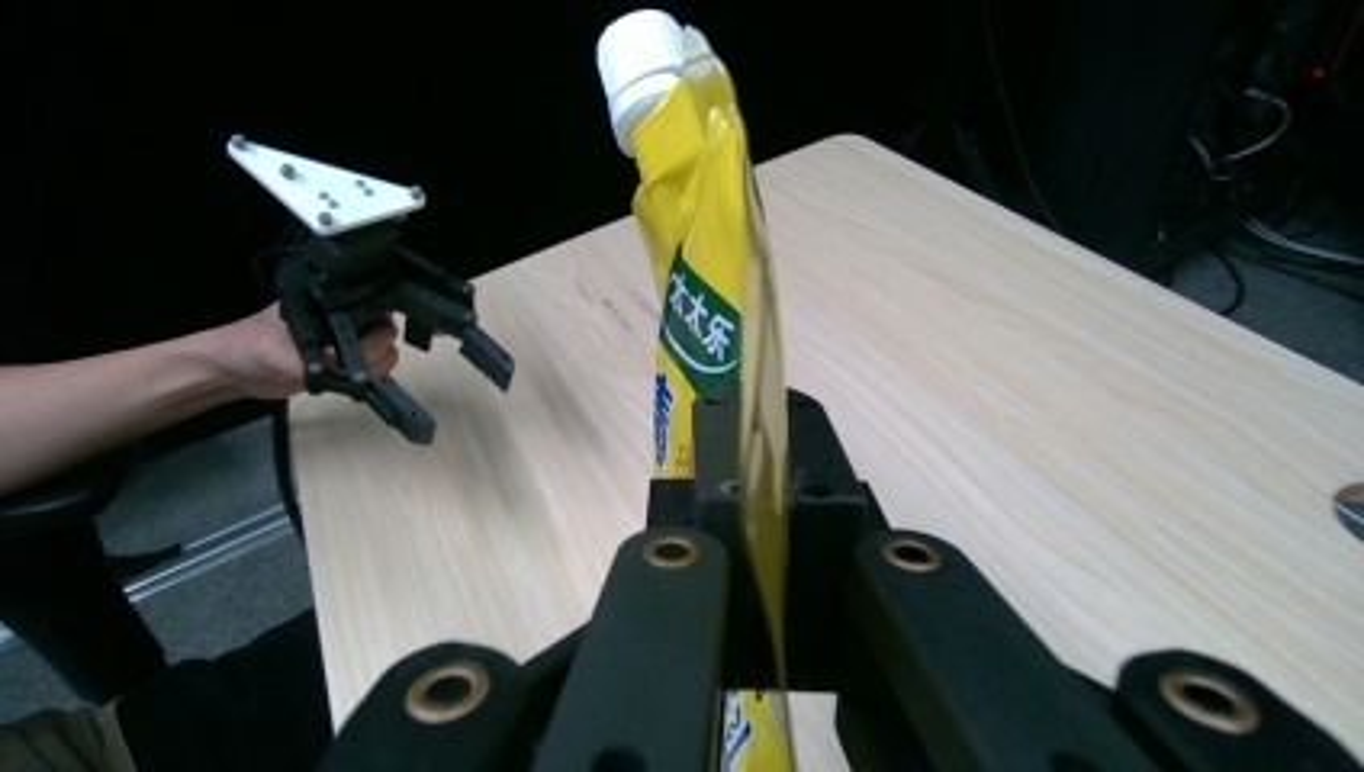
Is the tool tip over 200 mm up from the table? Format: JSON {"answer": true}
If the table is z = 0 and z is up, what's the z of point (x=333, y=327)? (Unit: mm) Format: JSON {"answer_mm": 131}
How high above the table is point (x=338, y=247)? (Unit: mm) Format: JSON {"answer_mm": 169}
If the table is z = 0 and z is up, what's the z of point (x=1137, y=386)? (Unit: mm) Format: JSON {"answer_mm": 0}
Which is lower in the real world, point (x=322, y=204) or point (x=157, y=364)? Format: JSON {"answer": "point (x=157, y=364)"}
